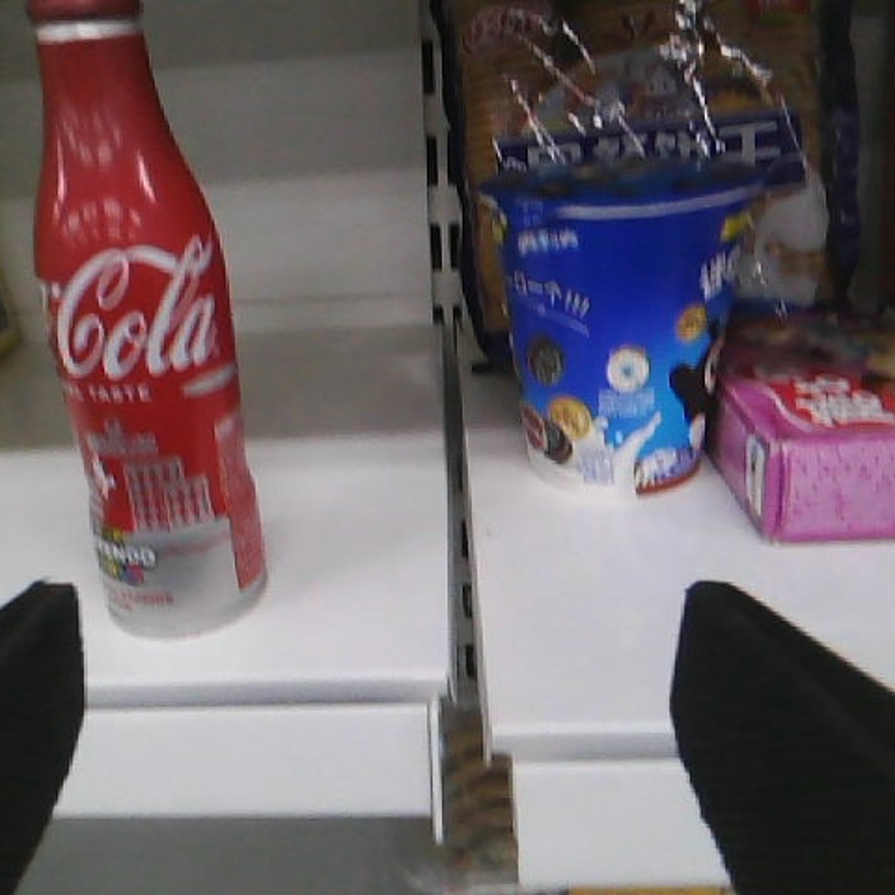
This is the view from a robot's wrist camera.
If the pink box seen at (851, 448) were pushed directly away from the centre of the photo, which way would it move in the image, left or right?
right

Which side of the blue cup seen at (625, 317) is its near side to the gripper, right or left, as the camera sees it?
left

